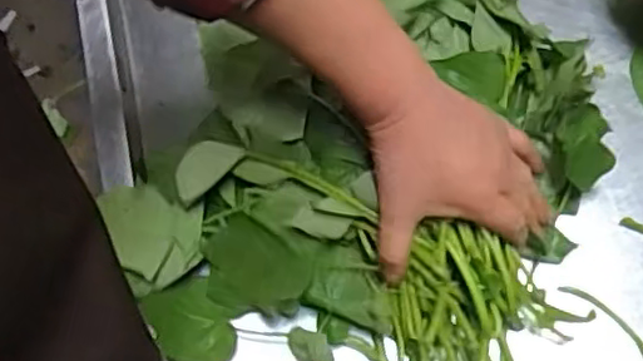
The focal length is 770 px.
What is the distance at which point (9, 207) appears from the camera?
0.282m

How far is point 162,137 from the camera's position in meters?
0.565

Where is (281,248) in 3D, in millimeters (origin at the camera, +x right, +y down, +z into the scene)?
(-25, 45, 504)

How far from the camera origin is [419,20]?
19.83 inches

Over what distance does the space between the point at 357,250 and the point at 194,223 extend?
111 millimetres

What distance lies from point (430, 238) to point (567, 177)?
106 millimetres

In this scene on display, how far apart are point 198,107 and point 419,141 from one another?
8.21 inches

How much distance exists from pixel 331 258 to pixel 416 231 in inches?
2.76

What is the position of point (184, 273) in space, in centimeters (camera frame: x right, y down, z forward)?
(-8.8, 6.1, 51.1)

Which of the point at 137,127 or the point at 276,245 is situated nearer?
the point at 276,245

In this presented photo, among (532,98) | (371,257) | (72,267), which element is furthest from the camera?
(532,98)

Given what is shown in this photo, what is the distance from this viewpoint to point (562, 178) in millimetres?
503

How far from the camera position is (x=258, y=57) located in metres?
0.491

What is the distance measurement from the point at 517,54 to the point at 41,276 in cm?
34.4

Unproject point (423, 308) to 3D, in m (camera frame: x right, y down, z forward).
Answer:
(0.064, 0.081, 0.479)

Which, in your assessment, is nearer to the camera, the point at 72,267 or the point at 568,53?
the point at 72,267

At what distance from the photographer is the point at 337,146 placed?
0.490 m

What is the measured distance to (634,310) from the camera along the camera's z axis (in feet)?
1.670

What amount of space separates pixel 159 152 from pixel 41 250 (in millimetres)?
261

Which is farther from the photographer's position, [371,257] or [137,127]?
[137,127]

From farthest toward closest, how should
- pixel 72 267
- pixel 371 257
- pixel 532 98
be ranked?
pixel 532 98
pixel 371 257
pixel 72 267

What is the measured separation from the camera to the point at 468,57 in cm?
49.5

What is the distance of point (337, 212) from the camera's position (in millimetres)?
486
